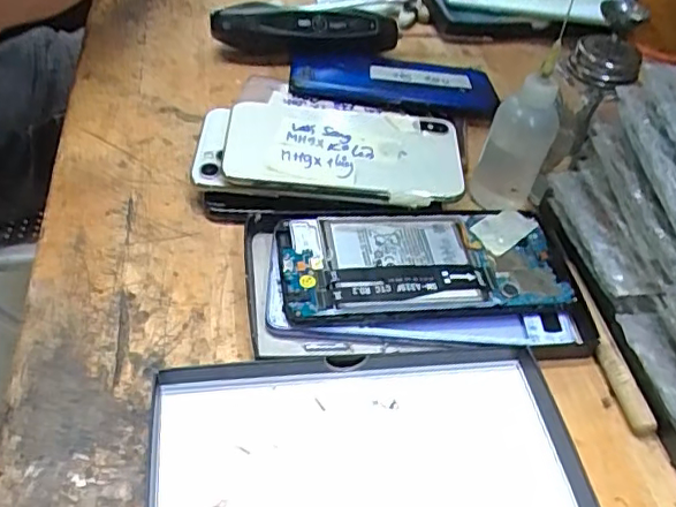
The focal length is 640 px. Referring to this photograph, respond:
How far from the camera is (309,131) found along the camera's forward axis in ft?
1.245

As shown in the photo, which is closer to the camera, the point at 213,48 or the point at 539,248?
the point at 539,248

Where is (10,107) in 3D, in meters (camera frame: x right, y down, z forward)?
(-0.306, -0.136, 0.602)

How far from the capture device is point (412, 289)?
0.323m

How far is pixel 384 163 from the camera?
0.371 m

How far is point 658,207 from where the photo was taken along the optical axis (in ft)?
0.984

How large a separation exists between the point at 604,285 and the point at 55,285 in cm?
27.8

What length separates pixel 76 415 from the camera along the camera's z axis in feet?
0.917

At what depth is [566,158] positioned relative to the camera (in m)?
0.374

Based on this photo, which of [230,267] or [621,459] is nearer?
[621,459]

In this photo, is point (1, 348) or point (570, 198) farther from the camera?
point (1, 348)

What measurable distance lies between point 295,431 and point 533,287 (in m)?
0.144

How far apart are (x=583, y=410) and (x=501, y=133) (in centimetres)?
15.9

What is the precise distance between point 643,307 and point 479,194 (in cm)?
11.7

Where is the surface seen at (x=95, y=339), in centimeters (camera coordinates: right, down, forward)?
(-11.6, 4.1, 30.6)

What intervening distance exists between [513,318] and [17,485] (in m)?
0.236

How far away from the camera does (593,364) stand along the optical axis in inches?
12.86

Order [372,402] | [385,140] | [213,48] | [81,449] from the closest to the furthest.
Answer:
[81,449] < [372,402] < [385,140] < [213,48]

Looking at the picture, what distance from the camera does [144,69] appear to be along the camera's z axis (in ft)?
1.496

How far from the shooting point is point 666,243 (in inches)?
11.48

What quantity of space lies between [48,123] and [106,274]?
344mm

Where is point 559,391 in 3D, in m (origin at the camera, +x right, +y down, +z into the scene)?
(0.108, 0.067, 0.312)

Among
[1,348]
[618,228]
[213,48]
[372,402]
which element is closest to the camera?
[372,402]
